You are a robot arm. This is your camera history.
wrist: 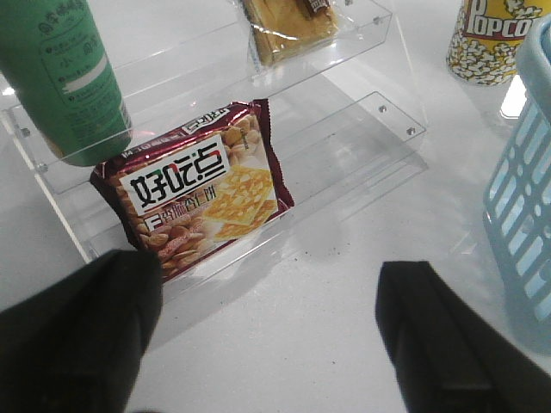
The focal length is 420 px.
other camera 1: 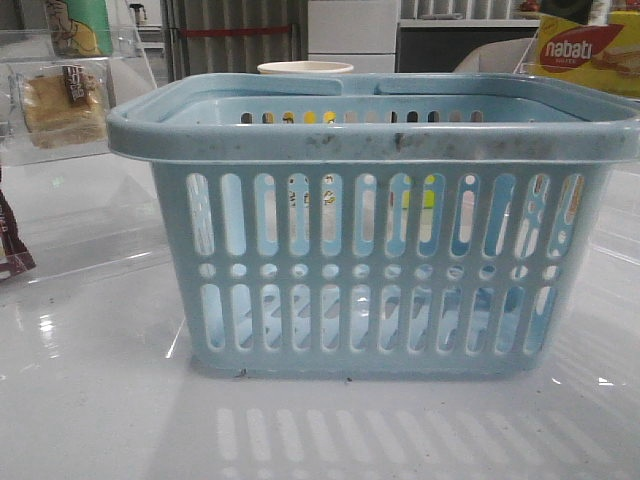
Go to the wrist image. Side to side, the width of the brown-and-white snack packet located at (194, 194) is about 13.4 cm.
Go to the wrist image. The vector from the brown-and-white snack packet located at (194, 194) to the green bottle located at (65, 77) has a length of 11.9 cm.
